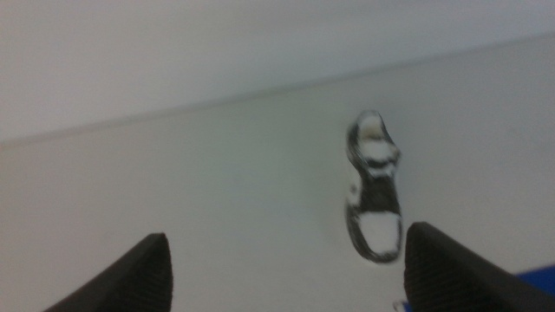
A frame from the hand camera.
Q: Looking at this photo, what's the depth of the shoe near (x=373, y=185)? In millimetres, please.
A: Somewhere near 376mm.
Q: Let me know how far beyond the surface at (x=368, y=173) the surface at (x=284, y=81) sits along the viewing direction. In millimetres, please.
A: 162mm.
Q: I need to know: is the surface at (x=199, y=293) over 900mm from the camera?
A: No.
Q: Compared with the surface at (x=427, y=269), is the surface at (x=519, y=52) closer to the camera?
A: No.
